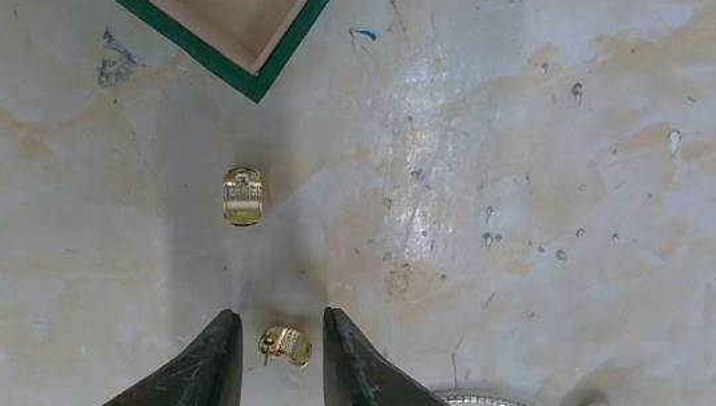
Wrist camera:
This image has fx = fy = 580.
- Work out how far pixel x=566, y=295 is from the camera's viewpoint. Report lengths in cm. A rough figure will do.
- about 16 centimeters
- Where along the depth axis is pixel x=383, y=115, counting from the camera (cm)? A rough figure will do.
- about 14 centimeters
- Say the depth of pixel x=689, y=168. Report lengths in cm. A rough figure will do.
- about 16 centimeters
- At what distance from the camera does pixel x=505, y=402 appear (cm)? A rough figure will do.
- about 17 centimeters
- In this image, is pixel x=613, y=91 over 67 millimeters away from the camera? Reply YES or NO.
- YES
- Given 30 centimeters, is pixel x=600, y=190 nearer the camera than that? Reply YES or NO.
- YES
